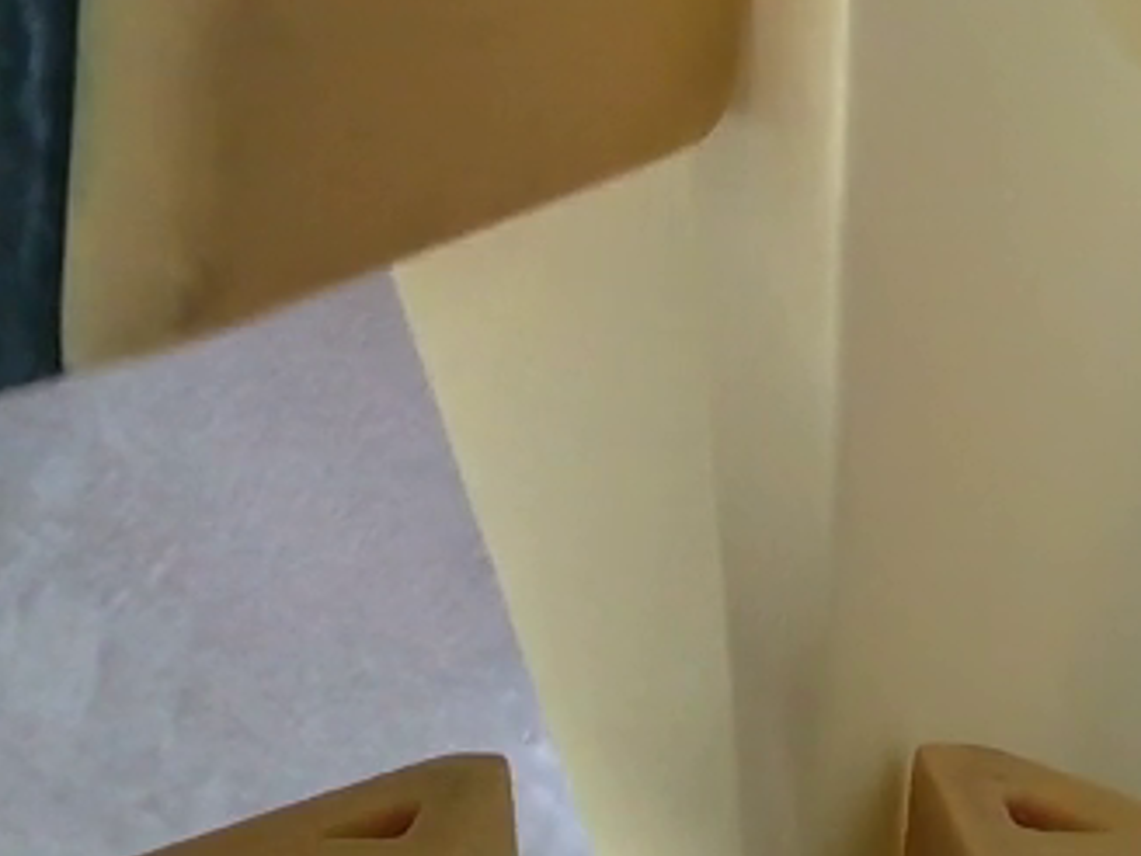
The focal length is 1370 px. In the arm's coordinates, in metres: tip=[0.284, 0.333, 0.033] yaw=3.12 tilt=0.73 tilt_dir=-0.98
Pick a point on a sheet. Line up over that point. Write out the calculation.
Sheet: at (993, 398)
Where the gripper would land: (814, 765)
Gap right in the image: about 0.015 m
Gap up in the image: about 0.028 m
Image right, in the arm's axes = (cos(yaw), sin(yaw)) = (cos(3.12), sin(3.12)) = (-1.000, 0.022)
Image up, in the arm's axes = (-sin(yaw), cos(yaw)) = (-0.022, -1.000)
Move = gap right * image right + gap up * image up = 0.015 * (-1.000, 0.022) + 0.028 * (-0.022, -1.000) = (-0.016, -0.028) m
Target = tip + move = (0.284, 0.333) + (-0.016, -0.028) = (0.268, 0.305) m
Distance to move = sqrt((-0.016)^2 + (-0.028)^2) = 0.032 m
Lined up before the move (within 0.02 m)? 0.032 >= 0.02, so no
